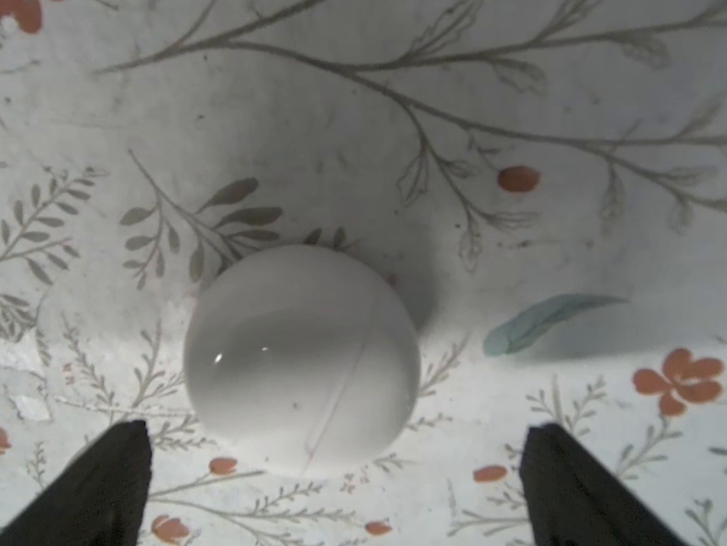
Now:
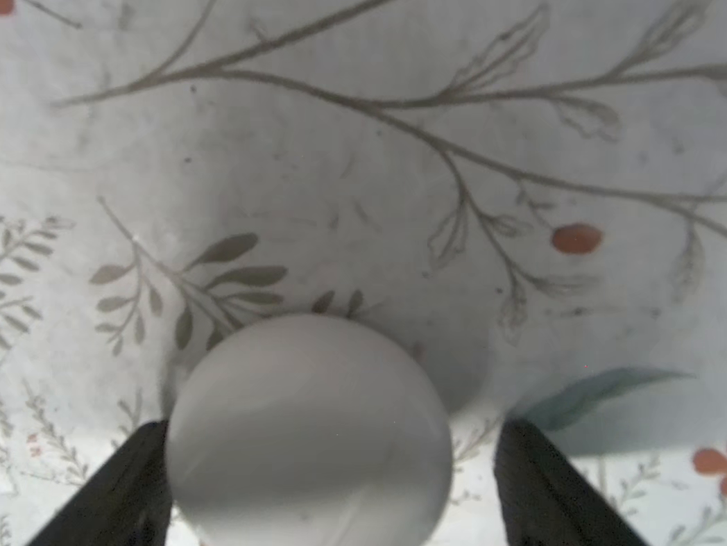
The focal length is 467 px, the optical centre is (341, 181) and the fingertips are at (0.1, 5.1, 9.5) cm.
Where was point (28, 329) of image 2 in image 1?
[68, 266]
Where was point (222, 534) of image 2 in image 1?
[226, 426]
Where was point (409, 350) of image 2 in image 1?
[386, 278]
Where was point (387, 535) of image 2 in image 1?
[365, 422]
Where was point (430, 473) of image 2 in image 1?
[399, 364]
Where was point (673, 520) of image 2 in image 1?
[621, 439]
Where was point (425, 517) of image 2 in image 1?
[397, 404]
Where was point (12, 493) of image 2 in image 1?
[48, 420]
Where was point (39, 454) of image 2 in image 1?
[73, 382]
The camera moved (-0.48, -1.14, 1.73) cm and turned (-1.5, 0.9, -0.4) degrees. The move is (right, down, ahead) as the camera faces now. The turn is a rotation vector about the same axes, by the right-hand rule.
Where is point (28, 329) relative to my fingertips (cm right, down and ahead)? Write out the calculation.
Match in image 1: (68, 266)
Lens distortion: small
With the camera's turn undone = (68, 266) rotated by (1.5, -0.9, 0.4) degrees = (59, 252)
Shift in y = 252 - 329 = -77 px
Pixels from centre = 252 - 181 = 71 px
Depth = (focal length * move down - pixels from centre * move ahead) / shift = (467 * (-1.14) - 71 * 1.73) / (-77) = (-532.38 - 122.83) / (-77) = -655.21 / (-77) = 8.5 cm
Right of the camera: about -5.7 cm
Down from the camera: about 2.5 cm
Offset = (right, down, depth) - fingertips = (-5.7, 2.5, 8.5) - (0.1, 5.1, 9.5) = (-5.8, -2.6, -1.0) cm
Between the fingers? no
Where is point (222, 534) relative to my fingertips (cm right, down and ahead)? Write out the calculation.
Match in image 1: (226, 426)
Lens distortion: small
With the camera's turn undone = (226, 426) rotated by (1.5, -0.9, 0.4) degrees = (218, 411)
Shift in y = 411 - 534 = -123 px
Pixels from centre = 411 - 181 = 230 px
Depth = (focal length * move down - pixels from centre * move ahead) / shift = (467 * (-1.14) - 230 * 1.73) / (-123) = (-532.38 - 397.9) / (-123) = -930.28 / (-123) = 7.6 cm
Right of the camera: about -1.9 cm
Down from the camera: about 5.3 cm
Offset = (right, down, depth) - fingertips = (-1.9, 5.3, 7.6) - (0.1, 5.1, 9.5) = (-2.0, 0.2, -1.9) cm
Between the fingers? yes
